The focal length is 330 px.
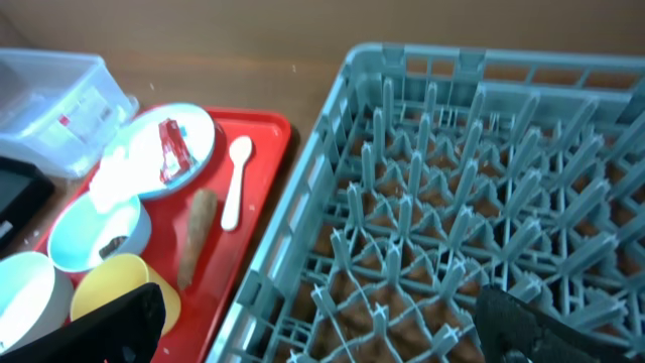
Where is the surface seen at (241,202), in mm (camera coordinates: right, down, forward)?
(-105, 29, 440)

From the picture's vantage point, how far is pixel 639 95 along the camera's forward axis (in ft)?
1.173

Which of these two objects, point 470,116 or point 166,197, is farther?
point 166,197

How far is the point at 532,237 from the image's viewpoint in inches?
10.97

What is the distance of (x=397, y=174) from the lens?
40.7 cm

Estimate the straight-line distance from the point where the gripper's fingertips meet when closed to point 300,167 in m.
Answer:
0.244

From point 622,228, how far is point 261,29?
57.3 centimetres

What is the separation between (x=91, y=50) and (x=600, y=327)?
1.026m

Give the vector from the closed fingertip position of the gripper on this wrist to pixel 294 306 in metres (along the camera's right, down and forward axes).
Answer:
(-0.026, 0.099, 0.253)

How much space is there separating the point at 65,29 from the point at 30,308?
2.107ft

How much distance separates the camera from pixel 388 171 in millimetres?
403

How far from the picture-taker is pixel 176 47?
675 mm

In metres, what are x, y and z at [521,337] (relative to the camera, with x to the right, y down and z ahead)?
(0.047, 0.036, 0.075)

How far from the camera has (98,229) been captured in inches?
17.69

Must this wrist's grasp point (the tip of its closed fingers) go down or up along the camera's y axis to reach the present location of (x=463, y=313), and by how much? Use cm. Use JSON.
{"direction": "down", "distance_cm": 8.9}

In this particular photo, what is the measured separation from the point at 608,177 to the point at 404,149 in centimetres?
23.0

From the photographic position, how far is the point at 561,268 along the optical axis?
0.315 metres

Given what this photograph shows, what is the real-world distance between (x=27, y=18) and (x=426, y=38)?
88.6 centimetres

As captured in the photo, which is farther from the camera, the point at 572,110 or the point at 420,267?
the point at 572,110

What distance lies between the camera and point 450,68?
42.7 cm

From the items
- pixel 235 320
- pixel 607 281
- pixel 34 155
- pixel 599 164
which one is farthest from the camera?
pixel 34 155

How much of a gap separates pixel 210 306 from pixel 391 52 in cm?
38.1

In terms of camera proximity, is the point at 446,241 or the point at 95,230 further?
the point at 95,230

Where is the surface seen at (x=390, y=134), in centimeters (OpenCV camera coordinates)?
(9.9, -6.4, 45.6)

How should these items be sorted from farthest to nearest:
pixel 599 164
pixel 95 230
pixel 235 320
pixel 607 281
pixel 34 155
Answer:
pixel 34 155, pixel 95 230, pixel 599 164, pixel 607 281, pixel 235 320

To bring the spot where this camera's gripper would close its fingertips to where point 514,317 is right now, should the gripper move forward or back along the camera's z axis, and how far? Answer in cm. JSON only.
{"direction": "back", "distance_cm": 1.8}

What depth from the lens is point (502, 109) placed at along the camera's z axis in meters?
0.423
